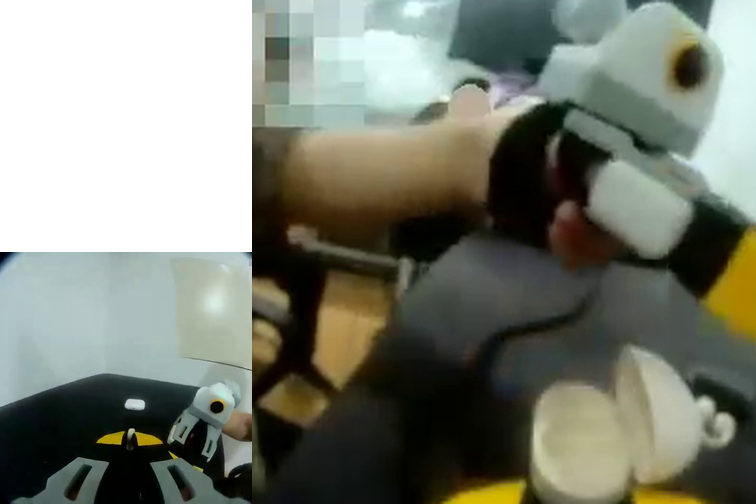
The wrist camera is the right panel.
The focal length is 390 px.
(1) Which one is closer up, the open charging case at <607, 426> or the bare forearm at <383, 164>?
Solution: open charging case
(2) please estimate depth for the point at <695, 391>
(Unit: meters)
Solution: 0.199
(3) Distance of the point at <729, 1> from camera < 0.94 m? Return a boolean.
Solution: false
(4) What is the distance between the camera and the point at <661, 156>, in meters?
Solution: 0.171
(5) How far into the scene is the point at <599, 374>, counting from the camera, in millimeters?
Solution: 233
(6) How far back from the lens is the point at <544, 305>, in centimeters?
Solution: 35.8
